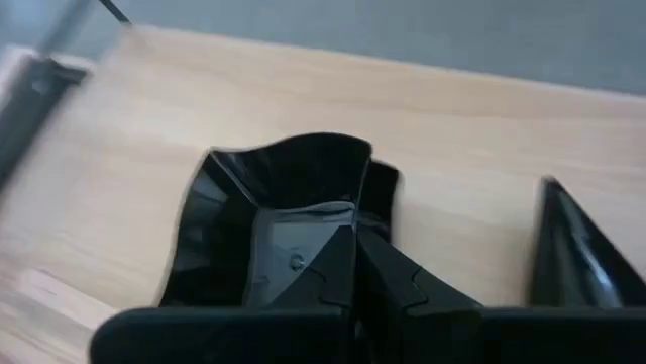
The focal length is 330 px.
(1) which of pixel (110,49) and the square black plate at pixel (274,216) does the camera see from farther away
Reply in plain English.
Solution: From the camera's viewpoint, the farther of pixel (110,49) and the square black plate at pixel (274,216) is pixel (110,49).
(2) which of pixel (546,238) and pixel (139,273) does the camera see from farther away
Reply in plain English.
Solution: From the camera's viewpoint, the farther of pixel (546,238) and pixel (139,273) is pixel (139,273).
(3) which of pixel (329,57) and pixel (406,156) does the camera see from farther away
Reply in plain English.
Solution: From the camera's viewpoint, the farther of pixel (329,57) and pixel (406,156) is pixel (329,57).
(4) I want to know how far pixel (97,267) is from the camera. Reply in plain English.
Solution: The camera's distance to pixel (97,267) comes out to 8.0 inches.
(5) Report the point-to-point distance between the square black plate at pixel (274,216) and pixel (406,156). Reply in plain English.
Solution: The straight-line distance between the square black plate at pixel (274,216) and pixel (406,156) is 3.2 inches.
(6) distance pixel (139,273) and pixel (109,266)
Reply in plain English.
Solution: A straight line from pixel (139,273) to pixel (109,266) would be 0.9 inches long.
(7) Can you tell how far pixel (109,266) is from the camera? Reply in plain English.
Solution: The distance from the camera to pixel (109,266) is 8.0 inches.
